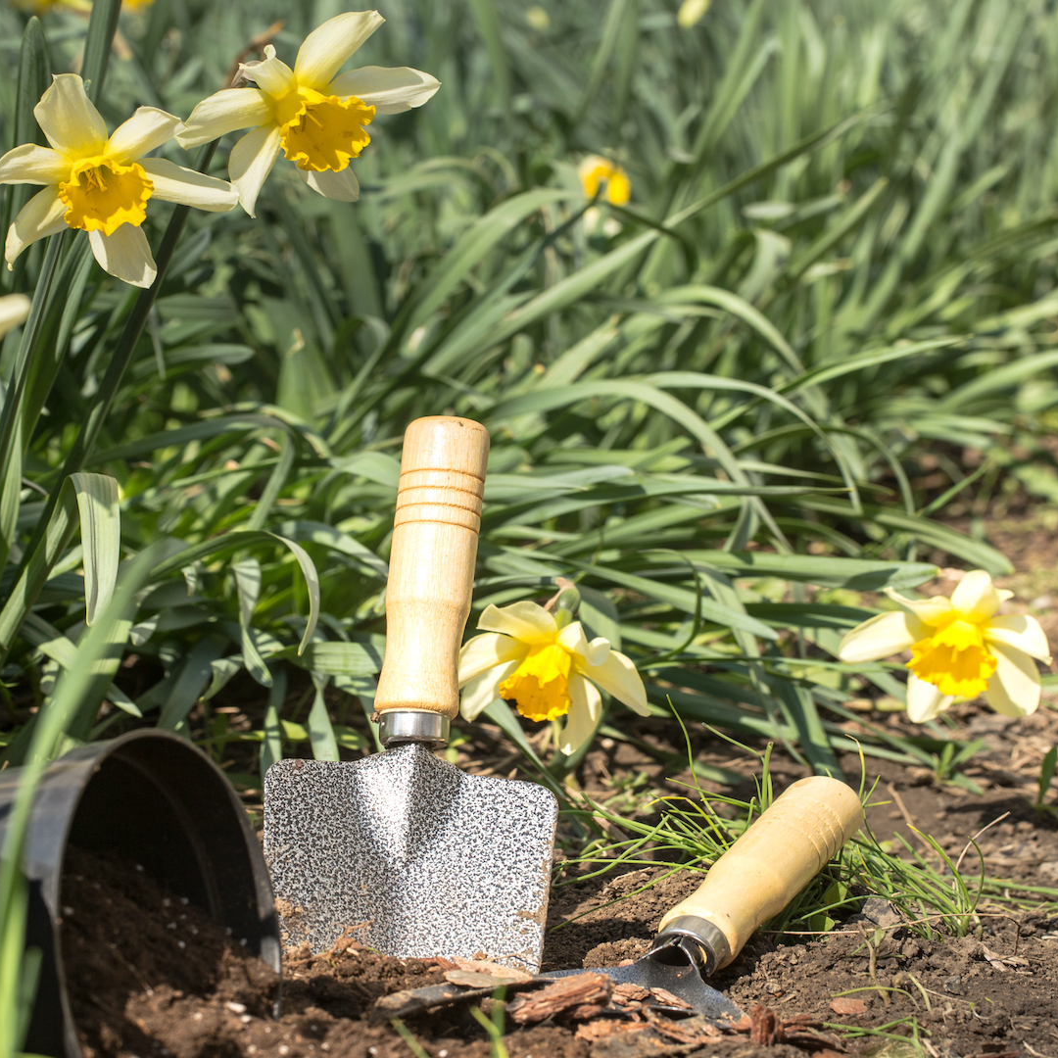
- Find the depth of the spot at column 93, row 166. Measure in cm. Just the number.
= 50.7
- How far away from the viewer does the garden trowel at pixel column 404, row 794 sit? Measure in cm. Just the number.
= 57.2
- Which is further into the scene, the spot at column 393, row 794 or the spot at column 946, row 762?
= spot at column 946, row 762
- For this image, is the spot at column 298, row 798 less than 20 cm away from the camera? Yes or no?
= No
- What distance is there between the spot at column 393, row 794 and the garden trowel at pixel column 404, row 794? Measure in cm. Just the number.
= 0.4
- how far is it the spot at column 298, row 798 to the spot at column 93, row 166
Measure in cm. Just the number.
= 24.4
